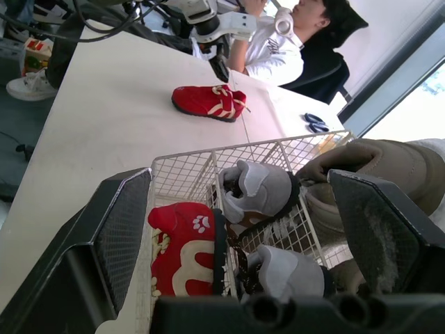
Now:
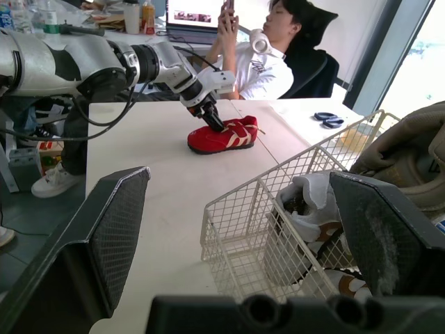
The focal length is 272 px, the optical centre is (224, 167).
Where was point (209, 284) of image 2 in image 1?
hidden
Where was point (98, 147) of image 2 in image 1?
[80, 66]
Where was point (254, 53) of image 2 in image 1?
[275, 31]
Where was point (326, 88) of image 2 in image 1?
[328, 93]
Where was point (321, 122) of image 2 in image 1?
[307, 124]
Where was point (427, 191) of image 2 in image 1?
hidden
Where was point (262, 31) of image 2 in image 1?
[290, 13]
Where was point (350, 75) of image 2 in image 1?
[356, 89]
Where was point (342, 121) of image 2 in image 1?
[327, 130]
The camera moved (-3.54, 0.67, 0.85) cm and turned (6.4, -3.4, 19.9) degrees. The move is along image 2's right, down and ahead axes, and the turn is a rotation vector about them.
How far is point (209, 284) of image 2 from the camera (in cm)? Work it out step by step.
Same point in image 1: hidden, so can't triangulate
Depth ≈ 36.0 cm
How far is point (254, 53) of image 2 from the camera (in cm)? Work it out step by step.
Same point in image 1: (275, 31)
Lens distortion: small
With the camera's turn undone = (275, 31) rotated by (-6.4, 3.4, -19.9) degrees = (246, 54)
Shift in x = 246 − 254 = -8 px, too small to triangulate
Depth ≈ 120.1 cm
